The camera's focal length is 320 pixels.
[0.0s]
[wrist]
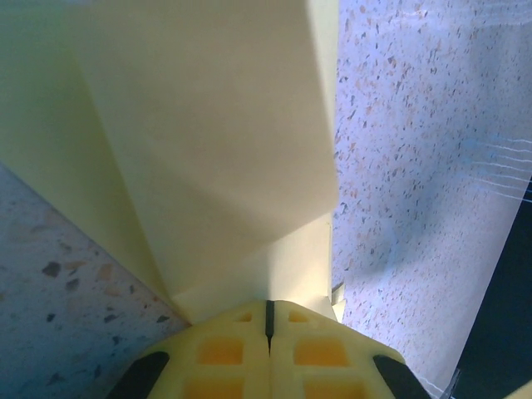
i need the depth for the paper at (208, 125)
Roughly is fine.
~63 mm
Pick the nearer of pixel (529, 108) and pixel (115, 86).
pixel (115, 86)
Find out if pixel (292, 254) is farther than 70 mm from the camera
yes
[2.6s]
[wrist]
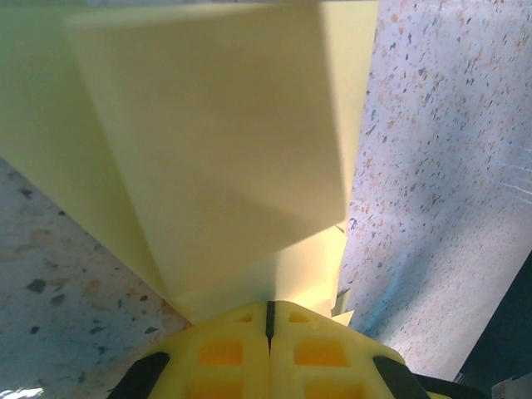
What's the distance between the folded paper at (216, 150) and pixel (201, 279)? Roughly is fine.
~29 mm
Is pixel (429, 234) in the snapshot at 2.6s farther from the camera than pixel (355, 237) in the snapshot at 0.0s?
yes
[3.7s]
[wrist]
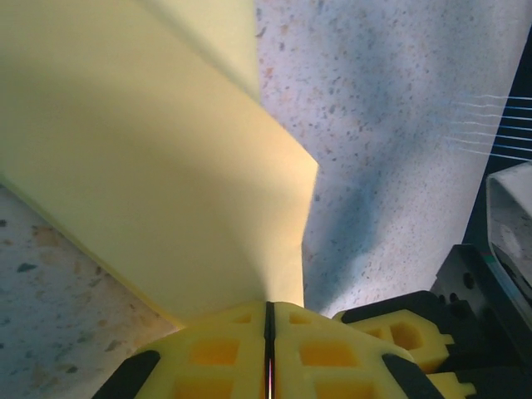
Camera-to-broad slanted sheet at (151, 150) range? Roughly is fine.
~64 mm
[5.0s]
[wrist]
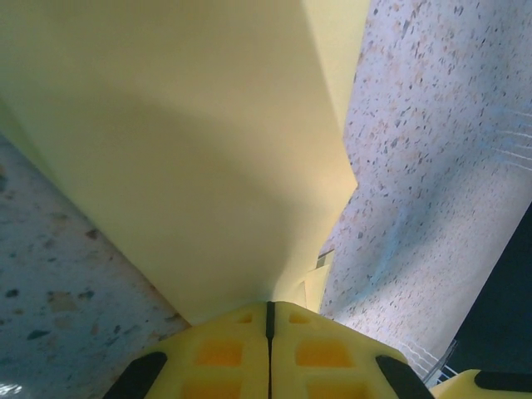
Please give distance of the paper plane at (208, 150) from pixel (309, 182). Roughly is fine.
~33 mm
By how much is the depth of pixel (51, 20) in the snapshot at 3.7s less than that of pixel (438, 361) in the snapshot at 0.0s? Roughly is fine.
345 mm
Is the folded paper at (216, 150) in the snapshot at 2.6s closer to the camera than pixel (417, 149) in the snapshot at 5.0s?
yes
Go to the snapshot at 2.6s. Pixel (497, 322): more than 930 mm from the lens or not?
no
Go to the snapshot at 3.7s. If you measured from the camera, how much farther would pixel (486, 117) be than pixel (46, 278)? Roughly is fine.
~362 mm
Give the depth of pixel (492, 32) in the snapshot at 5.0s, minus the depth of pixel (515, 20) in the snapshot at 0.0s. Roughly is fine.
-70 mm
